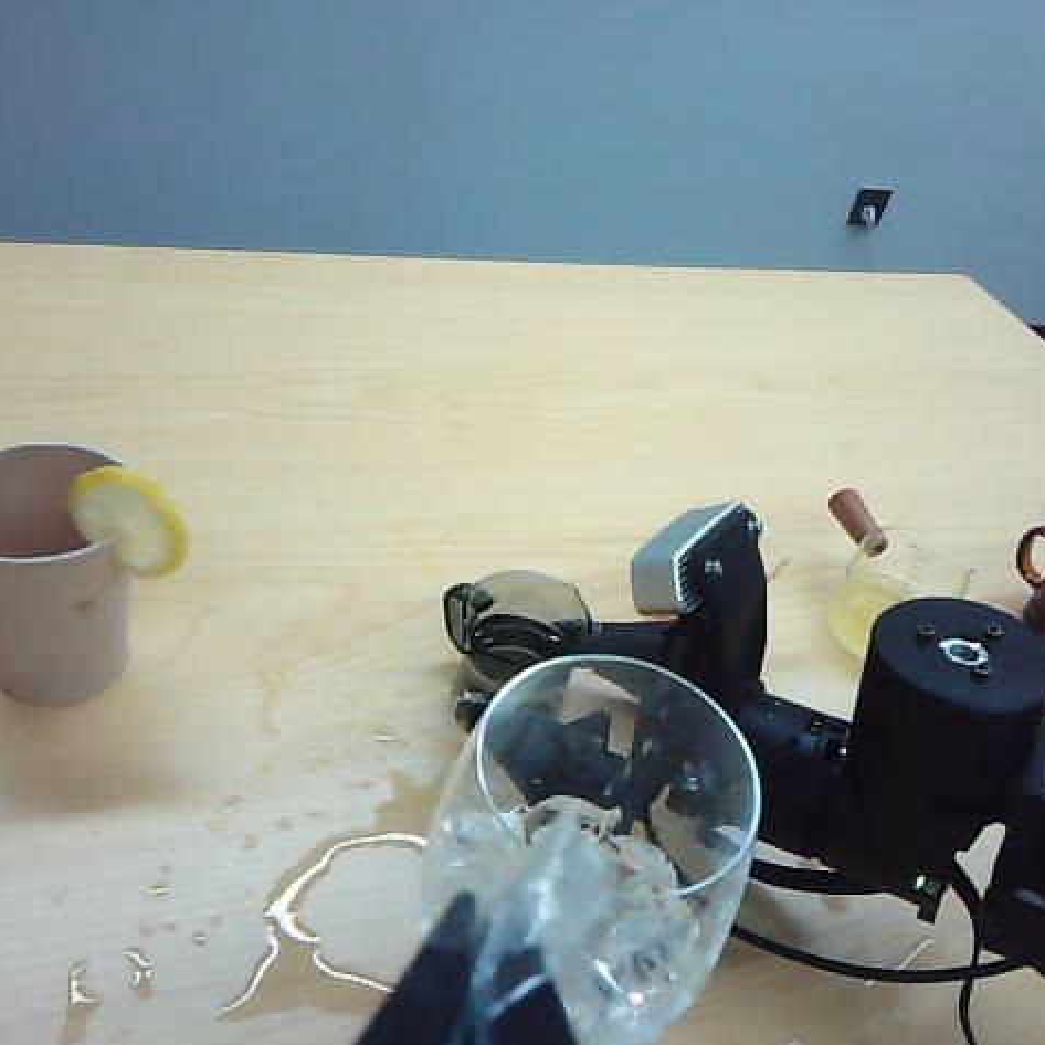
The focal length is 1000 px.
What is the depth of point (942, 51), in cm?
210.8
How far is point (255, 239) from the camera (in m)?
1.770
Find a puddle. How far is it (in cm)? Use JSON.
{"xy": [354, 895], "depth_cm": 39.4}
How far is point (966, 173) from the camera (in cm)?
234.7
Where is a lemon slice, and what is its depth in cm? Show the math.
Pixel: (131, 513)
Edge pixels: (79, 479), (185, 558)
Apparent size = √((185 - 79)² + (558 - 479)²) = 132 px
Actual size ≈ 4.8 cm
Depth = focal length · actual size / apparent size = 1000 · 4.8 / 132 = 36.4 cm
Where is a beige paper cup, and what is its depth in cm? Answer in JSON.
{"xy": [47, 579], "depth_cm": 37.8}
